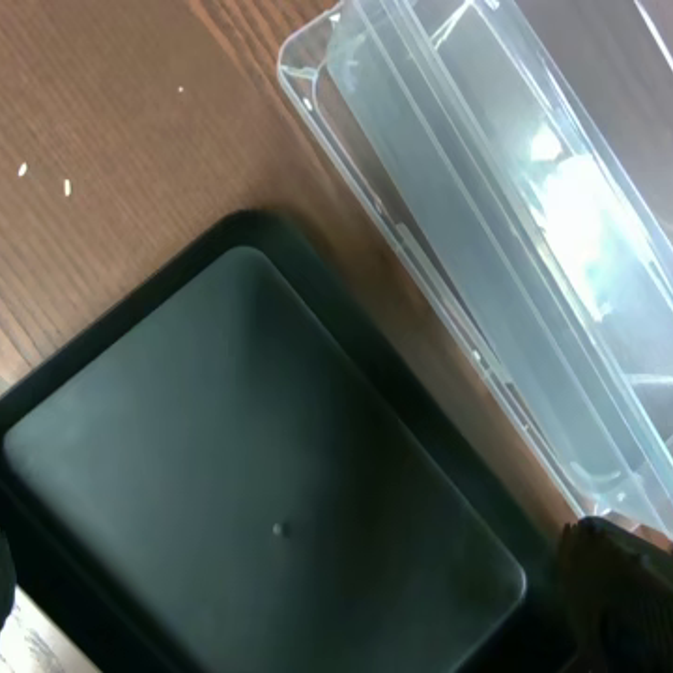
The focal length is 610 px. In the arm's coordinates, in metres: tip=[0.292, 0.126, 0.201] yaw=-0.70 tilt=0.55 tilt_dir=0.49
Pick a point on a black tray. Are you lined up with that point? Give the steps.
Black tray: pixel (247, 503)
Going straight down, the gripper lands at: (184, 428)
Offset right in the image ≈ 0.032 m
Offset up in the image ≈ -0.037 m
Image right, in the arm's axes = (cos(yaw), sin(yaw)) = (cos(-0.70), sin(-0.70)) = (0.765, -0.644)
Image up, in the arm's axes = (-sin(yaw), cos(yaw)) = (0.644, 0.765)
Move = offset right × image right + offset up × image up = 0.032 × (0.765, -0.644) + (-0.037) × (0.644, 0.765) = (0.001, -0.049) m
Target = tip + move = (0.292, 0.126) + (0.001, -0.049) = (0.293, 0.077) m
Length of the move = √(0.001² + (-0.049)²) = 0.049 m
Lined up (within 0.02 m)? 0.049 ≥ 0.02, so no
